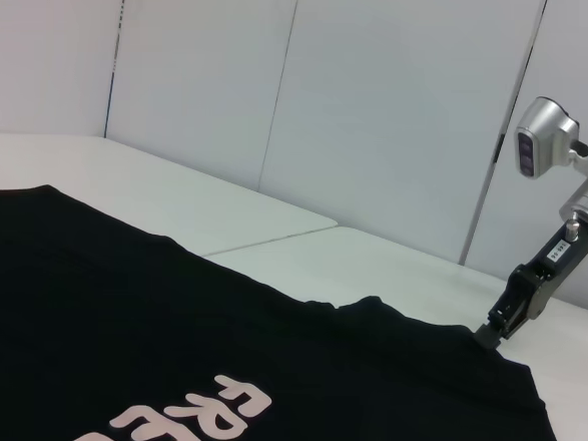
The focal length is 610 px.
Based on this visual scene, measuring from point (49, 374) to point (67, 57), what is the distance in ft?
2.732

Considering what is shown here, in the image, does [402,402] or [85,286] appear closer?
[402,402]

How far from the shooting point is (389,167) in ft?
3.084

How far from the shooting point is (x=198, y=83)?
1.091 metres

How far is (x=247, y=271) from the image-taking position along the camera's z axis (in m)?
0.670

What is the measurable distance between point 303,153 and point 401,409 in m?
0.621

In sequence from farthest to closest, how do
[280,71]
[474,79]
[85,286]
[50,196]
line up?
[280,71] → [474,79] → [50,196] → [85,286]

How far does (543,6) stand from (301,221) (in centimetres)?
43.7

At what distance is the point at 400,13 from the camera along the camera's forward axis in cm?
90.3

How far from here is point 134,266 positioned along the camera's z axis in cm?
59.2

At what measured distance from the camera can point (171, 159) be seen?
1.141 meters

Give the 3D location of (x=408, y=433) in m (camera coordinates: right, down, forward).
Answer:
(0.077, 0.144, 0.414)

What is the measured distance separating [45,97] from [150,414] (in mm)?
854

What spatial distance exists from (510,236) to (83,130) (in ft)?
2.572

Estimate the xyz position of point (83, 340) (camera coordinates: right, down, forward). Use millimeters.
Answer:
(-151, 86, 437)

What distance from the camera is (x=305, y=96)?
99.4 centimetres

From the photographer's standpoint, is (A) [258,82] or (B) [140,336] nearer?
(B) [140,336]

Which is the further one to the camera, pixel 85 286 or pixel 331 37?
pixel 331 37

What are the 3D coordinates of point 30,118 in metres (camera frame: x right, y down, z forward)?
(-0.457, -0.177, 1.065)

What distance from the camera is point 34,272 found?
1.732ft

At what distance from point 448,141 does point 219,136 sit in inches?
15.95

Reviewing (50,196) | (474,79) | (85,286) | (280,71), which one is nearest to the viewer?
(85,286)

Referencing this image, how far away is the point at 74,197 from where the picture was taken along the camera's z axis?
0.776 metres
